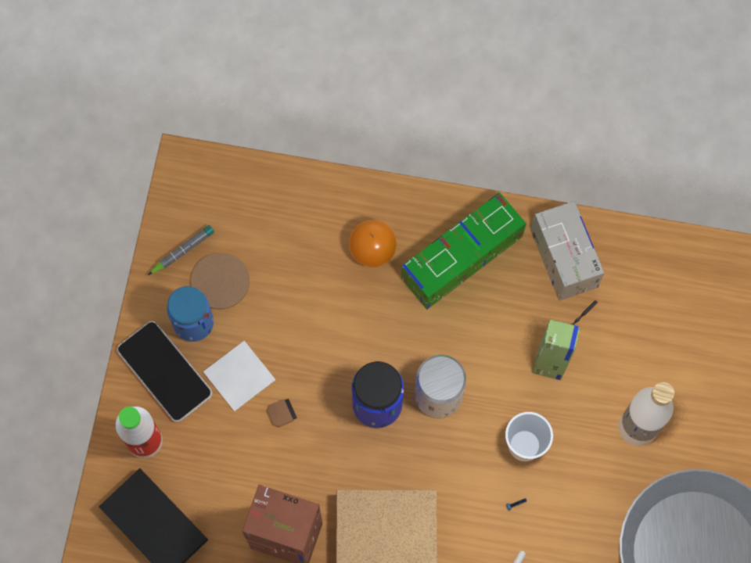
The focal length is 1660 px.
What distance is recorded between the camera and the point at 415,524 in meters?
2.455

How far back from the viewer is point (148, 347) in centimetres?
256.4

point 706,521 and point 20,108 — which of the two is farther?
point 20,108

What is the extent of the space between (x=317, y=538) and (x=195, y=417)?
0.865ft

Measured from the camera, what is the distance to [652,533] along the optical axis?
2.487 meters

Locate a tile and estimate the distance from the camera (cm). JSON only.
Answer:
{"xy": [239, 375], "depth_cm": 255.8}

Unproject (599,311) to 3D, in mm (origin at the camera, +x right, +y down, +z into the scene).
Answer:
(350, 47, 2592)

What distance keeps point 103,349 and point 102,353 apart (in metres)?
0.010

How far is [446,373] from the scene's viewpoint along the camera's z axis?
2.449 m

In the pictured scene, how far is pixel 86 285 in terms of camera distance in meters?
3.377

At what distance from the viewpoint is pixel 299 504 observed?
91.43 inches

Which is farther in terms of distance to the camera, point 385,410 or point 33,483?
point 33,483

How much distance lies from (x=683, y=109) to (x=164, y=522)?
1576mm

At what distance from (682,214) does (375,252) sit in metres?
1.081

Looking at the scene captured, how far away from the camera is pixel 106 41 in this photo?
3535 mm

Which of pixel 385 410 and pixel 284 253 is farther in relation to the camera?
pixel 284 253

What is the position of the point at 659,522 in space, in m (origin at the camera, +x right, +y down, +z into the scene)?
(0.425, 0.362, 2.492)

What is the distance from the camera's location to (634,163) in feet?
11.342
